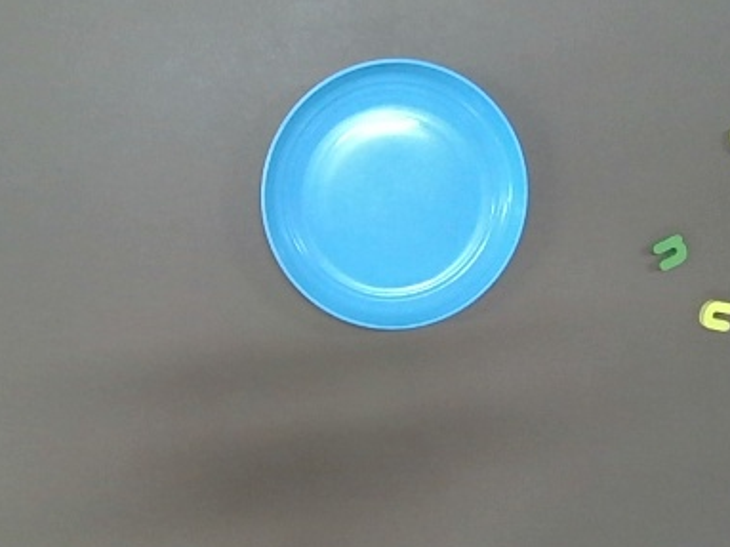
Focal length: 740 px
(1) Along the viewing direction, how far away is pixel (713, 126) in inches?
Solution: Estimated at 23.1 inches.
(2) How far into the scene is pixel (326, 122), counting from the camera in inches?
Solution: Roughly 22.0 inches.
(3) Not the pixel distance, the real one: how far is pixel (471, 538) from pixel (10, 321) in inches?
Solution: roughly 16.6 inches
(4) What distance is pixel (365, 504) from the camera at in inches?
Solution: That's 24.1 inches.
(5) From this vantage point, how far off is pixel (10, 321) in inches?
Solution: It's 22.5 inches away.
(6) Give an estimate of the distance between pixel (27, 212) and pixel (292, 220). Use inches.
Solution: It comes to 8.0 inches.
(7) Judge whether pixel (292, 220) lies more than 9 inches away from the camera. Reply YES or NO.
Solution: YES
(8) Is pixel (471, 538) at less than 10 inches from the camera? Reply YES or NO.
Solution: NO
